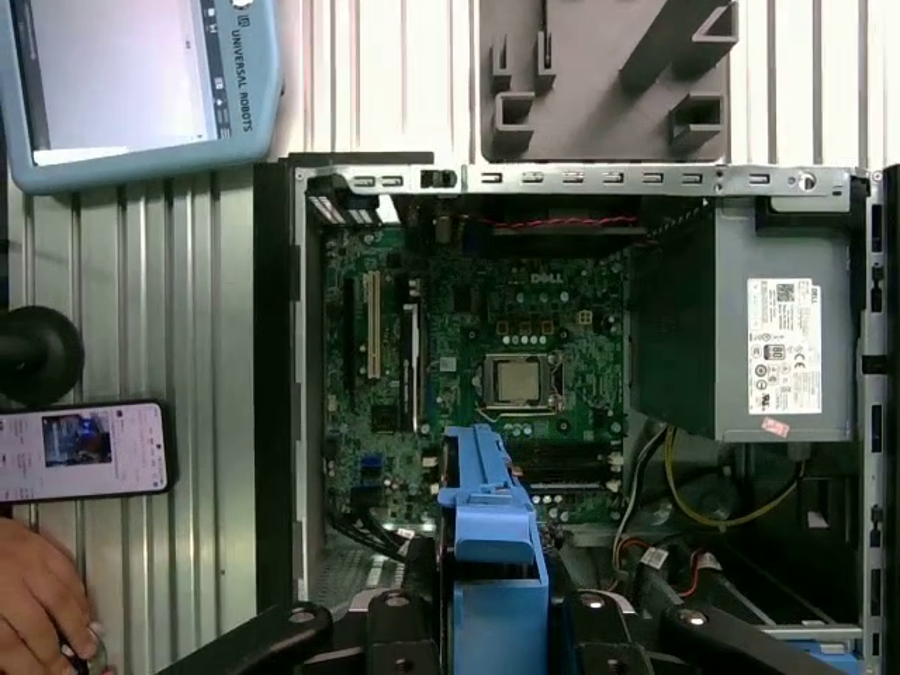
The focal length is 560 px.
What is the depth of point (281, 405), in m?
0.30
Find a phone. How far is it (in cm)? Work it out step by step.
Location: (73, 450)
Edges: (80, 407), (87, 497)
Size in pixels = sqrt((87 - 80)^2 + (497 - 407)^2) = 90 px
True size ≈ 7.5 cm
Distance from the camera = focal length * true size / size in pixels = 560 * 7.5 / 90 = 46.7 cm
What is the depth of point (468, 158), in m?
0.47
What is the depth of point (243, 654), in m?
0.10
